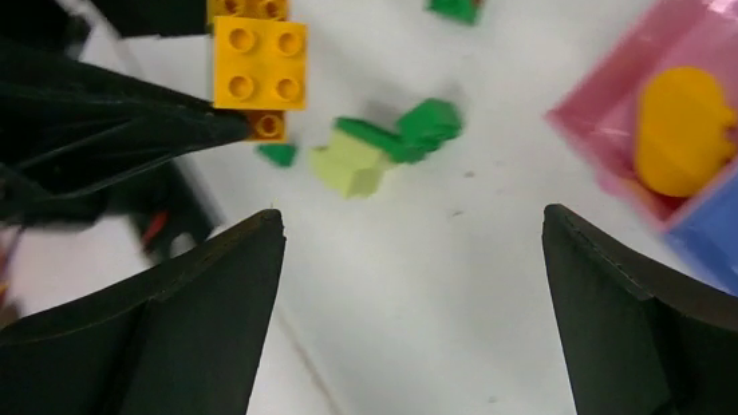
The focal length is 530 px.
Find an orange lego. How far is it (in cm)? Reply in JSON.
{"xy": [683, 130], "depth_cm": 25.1}
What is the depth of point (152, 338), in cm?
7.9
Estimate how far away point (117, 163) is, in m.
0.209
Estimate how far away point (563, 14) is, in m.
0.324
